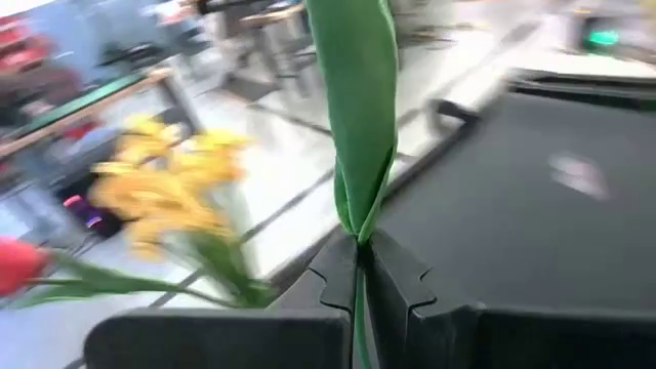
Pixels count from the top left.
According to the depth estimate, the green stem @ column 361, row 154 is 0.10m from the camera.
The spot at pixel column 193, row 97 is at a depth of 4.54m.
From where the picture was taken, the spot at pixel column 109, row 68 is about 3.35m away.
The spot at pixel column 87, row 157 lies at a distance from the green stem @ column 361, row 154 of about 3.30m.
